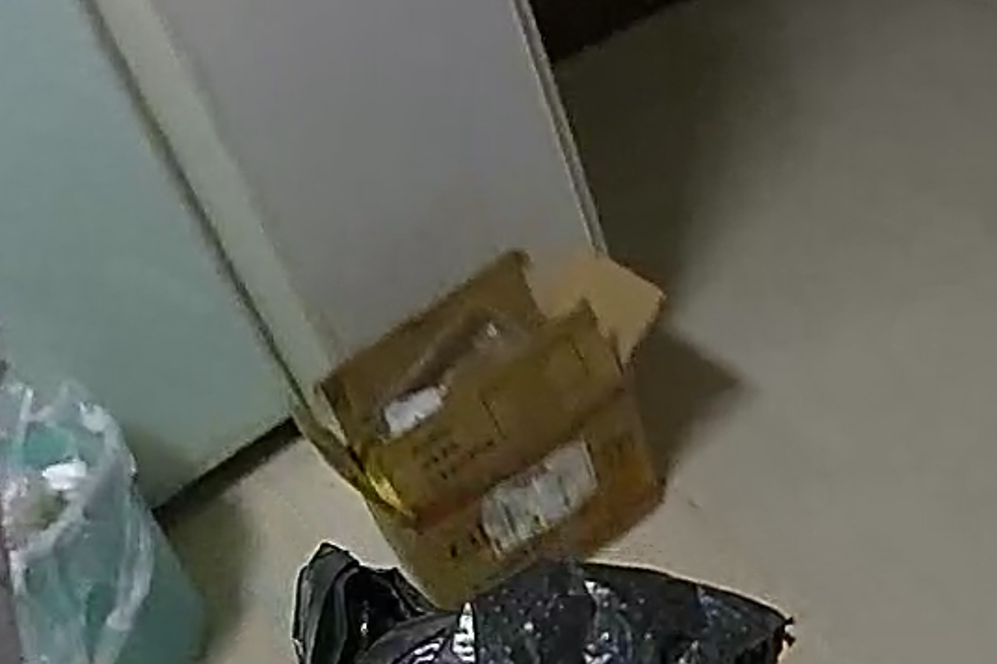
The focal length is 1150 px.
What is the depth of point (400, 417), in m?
1.11
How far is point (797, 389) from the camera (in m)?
1.25
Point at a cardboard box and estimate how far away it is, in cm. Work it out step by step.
Location: (484, 424)
Edges: (377, 516), (635, 347)
Apparent size = sqrt((635 - 377)^2 + (516 - 347)^2) = 308 px
Real size ≈ 28.7 cm
Distance from the camera = focal length * real size / apparent size = 1150 * 28.7 / 308 = 107.2 cm
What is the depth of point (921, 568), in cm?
103.6
